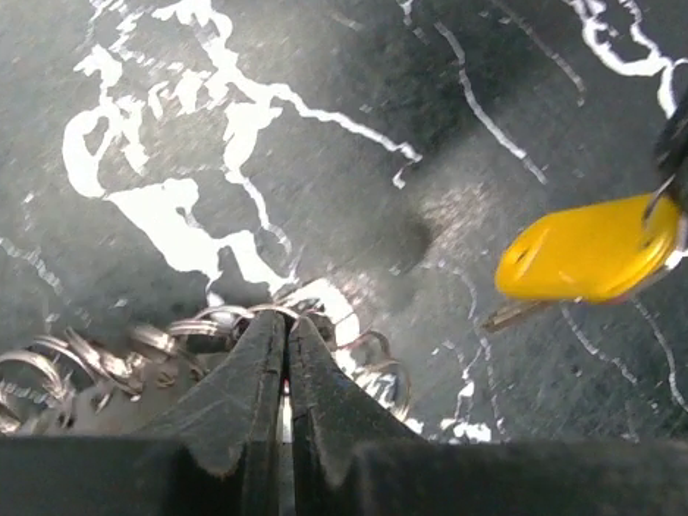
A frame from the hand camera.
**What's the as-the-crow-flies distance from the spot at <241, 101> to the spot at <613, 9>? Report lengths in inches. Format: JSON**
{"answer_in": 4.5}

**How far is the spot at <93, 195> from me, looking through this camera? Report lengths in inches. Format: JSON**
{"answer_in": 5.9}

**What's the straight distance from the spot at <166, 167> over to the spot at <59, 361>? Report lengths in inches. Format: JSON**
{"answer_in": 2.1}

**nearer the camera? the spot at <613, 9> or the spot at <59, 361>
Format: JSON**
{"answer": "spot at <59, 361>"}

